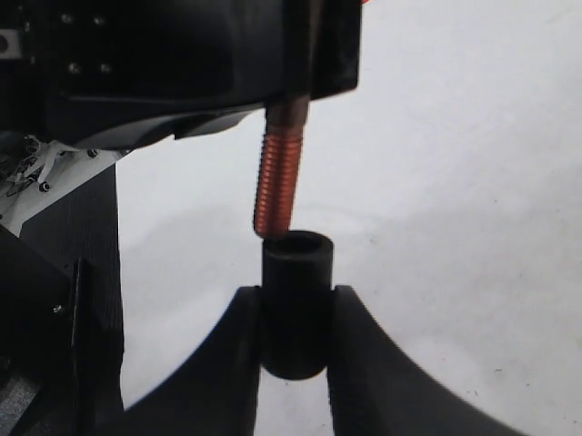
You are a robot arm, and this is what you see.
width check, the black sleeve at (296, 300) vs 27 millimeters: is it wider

no

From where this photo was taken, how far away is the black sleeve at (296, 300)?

10.2 centimeters

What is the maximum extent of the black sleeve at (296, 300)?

3.6 centimeters

